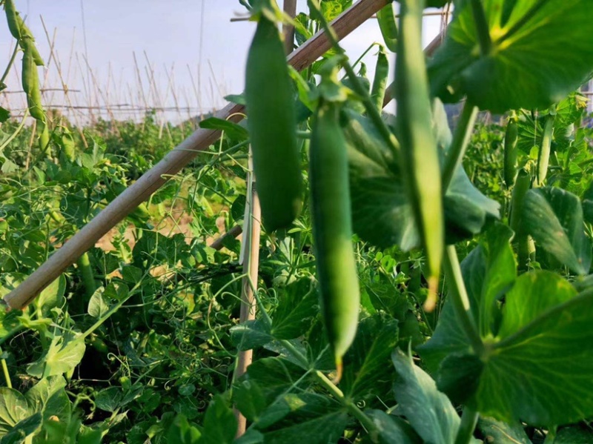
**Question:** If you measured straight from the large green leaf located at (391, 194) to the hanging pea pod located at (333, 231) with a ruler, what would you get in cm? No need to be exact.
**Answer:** 7cm.

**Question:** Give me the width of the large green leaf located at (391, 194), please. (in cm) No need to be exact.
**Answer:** 5cm.

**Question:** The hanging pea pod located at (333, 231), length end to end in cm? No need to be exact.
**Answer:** 8cm.

